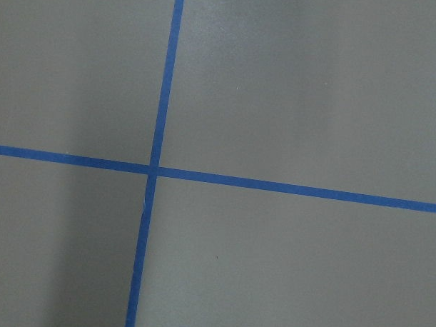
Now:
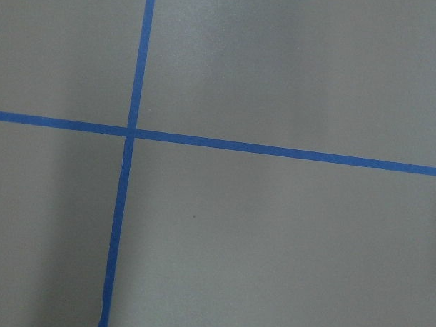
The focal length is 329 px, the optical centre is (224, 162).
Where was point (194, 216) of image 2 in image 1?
[216, 257]
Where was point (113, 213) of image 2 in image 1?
[135, 253]
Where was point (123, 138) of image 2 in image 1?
[145, 175]
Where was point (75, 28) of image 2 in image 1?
[98, 62]
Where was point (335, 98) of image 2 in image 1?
[363, 136]
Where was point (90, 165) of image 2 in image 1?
[111, 204]
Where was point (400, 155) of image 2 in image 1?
[429, 195]
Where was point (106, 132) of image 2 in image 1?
[128, 170]
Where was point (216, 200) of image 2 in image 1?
[239, 240]
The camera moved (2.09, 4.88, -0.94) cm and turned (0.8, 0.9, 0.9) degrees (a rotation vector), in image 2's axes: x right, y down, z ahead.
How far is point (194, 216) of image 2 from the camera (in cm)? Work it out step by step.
Match in image 1: (216, 257)
Lens distortion: small
With the camera's turn undone = (216, 257) rotated by (-0.8, -0.9, -0.9) degrees = (212, 262)
Shift in y = 262 - 216 = 46 px
Pixels from centre = 262 - 162 = 100 px
Depth = (focal length * move down - pixels from centre * move ahead) / shift = (329 * 4.88 - 100 * (-0.94)) / 46 = (1605.52 - (-94)) / 46 = 1699.52 / 46 = 36.9 cm
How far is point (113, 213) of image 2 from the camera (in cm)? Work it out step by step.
Match in image 1: (135, 253)
Lens distortion: small
With the camera's turn undone = (135, 253) rotated by (-0.8, -0.9, -0.9) degrees = (131, 260)
Shift in y = 260 - 213 = 47 px
Pixels from centre = 260 - 162 = 98 px
Depth = (focal length * move down - pixels from centre * move ahead) / shift = (329 * 4.88 - 98 * (-0.94)) / 47 = (1605.52 - (-92.12)) / 47 = 1697.64 / 47 = 36.1 cm
